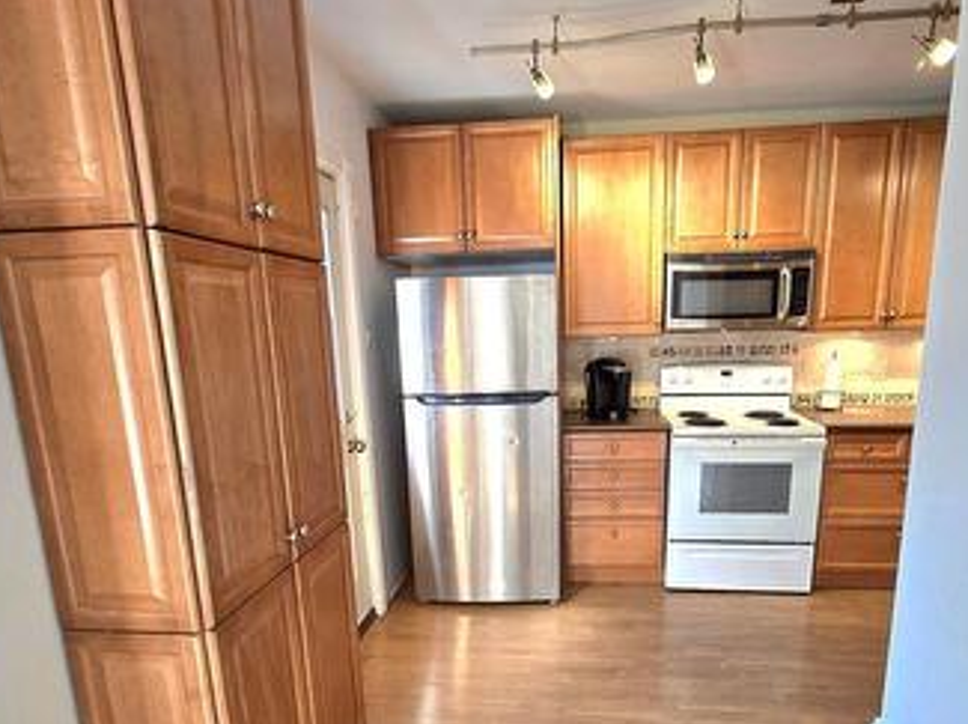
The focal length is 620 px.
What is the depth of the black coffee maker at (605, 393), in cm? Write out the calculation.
Endpoints: (608, 356), (608, 422)
True size ~ 36.7 cm
Apparent size = 422 - 356 = 66 px
Distance = focal length * true size / apparent size = 620 * 36.7 / 66 = 344.8 cm
